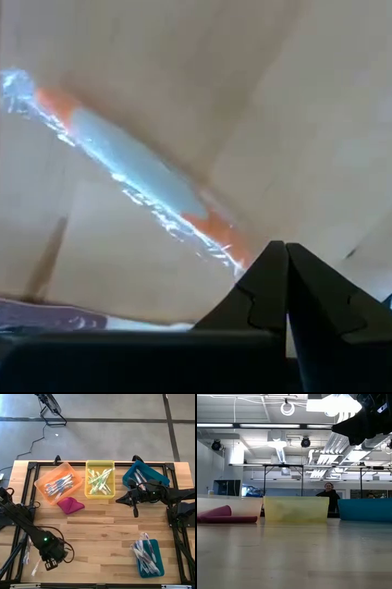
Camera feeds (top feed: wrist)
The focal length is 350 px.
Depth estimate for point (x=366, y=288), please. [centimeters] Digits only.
20.6
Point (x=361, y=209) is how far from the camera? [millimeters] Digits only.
164
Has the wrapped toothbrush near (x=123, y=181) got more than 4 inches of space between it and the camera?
yes
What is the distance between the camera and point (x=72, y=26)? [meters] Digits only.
0.109
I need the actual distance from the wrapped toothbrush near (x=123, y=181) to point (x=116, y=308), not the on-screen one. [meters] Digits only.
0.089
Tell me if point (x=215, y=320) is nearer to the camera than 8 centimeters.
yes
